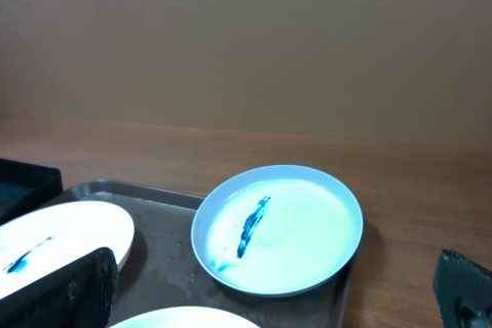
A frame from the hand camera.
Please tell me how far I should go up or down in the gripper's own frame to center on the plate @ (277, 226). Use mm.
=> It's 170 mm down in the gripper's frame.
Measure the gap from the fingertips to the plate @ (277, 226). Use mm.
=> About 286 mm straight-line.
